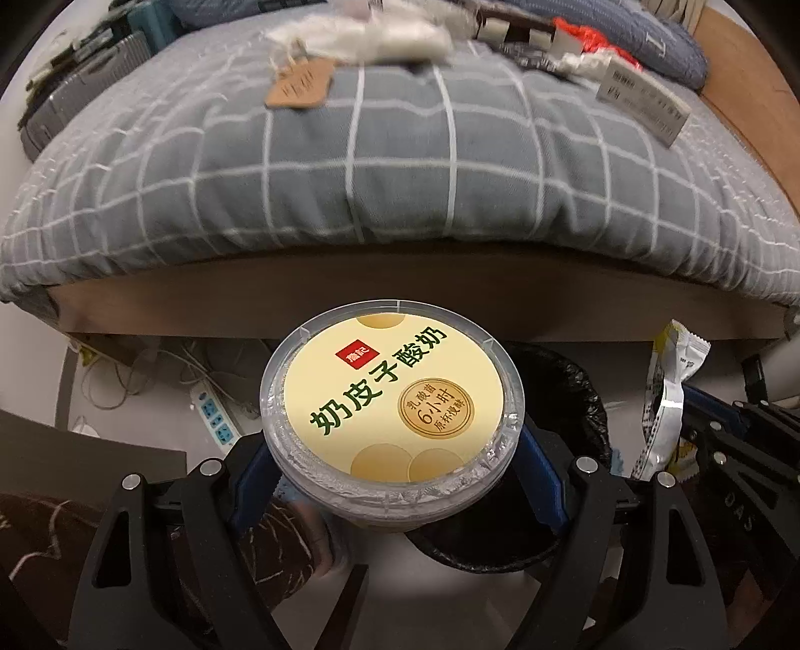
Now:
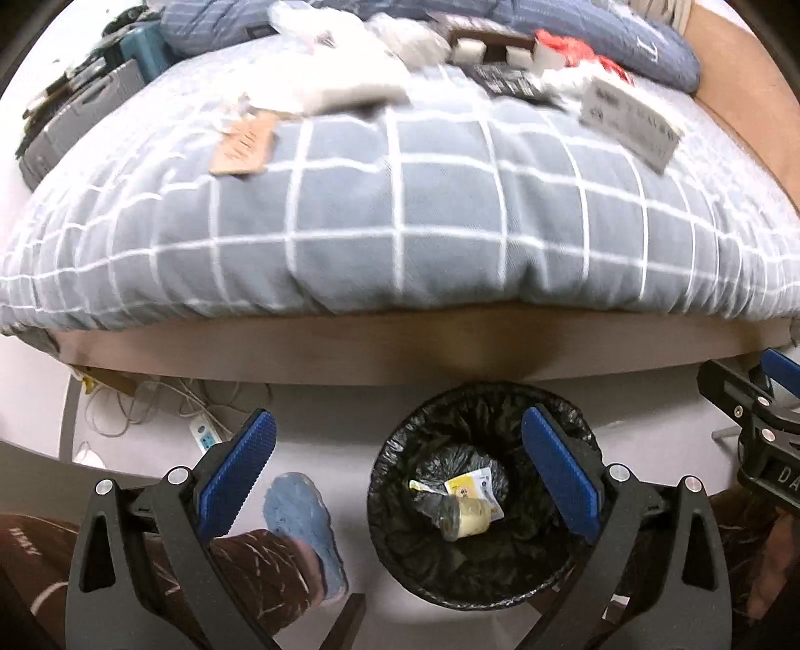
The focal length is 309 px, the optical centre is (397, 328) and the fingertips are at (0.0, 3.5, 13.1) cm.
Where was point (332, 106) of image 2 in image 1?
[383, 59]
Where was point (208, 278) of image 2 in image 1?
[255, 203]
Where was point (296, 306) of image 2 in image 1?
[344, 232]
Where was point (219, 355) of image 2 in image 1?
[238, 306]
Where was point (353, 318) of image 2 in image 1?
[386, 256]
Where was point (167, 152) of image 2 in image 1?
[206, 94]
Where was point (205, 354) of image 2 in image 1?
[223, 305]
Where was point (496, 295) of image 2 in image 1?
[531, 232]
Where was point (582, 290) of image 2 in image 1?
[603, 235]
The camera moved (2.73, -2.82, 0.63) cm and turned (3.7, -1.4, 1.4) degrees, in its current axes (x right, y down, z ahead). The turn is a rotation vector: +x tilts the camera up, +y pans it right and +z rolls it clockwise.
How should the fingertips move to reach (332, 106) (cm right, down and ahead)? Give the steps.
Same point in image 1: (383, 59)
Lens distortion: too large to triangulate
Depth ≈ 13.5 cm
Right of the camera ≈ -3.6 cm
Down from the camera ≈ -12.3 cm
Offset = (right, down, depth) - fingertips = (-3.6, -12.3, 13.5) - (0.0, 3.5, 13.1) = (-3.6, -15.8, 0.4) cm
Would closing now pinch that exact spot? no
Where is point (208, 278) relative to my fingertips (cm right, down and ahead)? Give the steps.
Same point in image 1: (255, 203)
Lens distortion: too large to triangulate
Depth ≈ 14.2 cm
Right of the camera ≈ -10.1 cm
Down from the camera ≈ -2.7 cm
Offset = (right, down, depth) - fingertips = (-10.1, -2.7, 14.2) - (0.0, 3.5, 13.1) = (-10.1, -6.2, 1.1) cm
Would closing now pinch that exact spot? no
